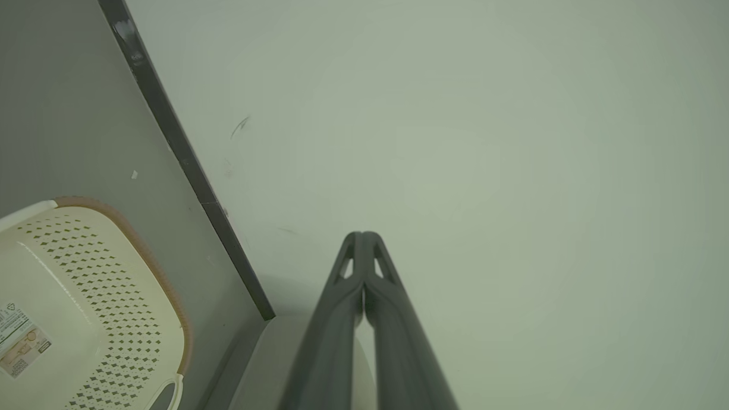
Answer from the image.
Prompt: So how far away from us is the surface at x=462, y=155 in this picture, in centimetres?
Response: 52.1 cm

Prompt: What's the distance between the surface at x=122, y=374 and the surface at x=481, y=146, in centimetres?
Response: 66.1 cm

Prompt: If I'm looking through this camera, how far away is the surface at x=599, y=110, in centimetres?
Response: 44.2 cm

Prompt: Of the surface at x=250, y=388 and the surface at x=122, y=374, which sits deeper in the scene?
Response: the surface at x=250, y=388

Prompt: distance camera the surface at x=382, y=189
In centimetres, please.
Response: 58.5 cm

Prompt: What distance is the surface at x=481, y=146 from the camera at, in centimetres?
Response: 50.7 cm

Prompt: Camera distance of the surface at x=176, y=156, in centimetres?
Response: 60.4 cm

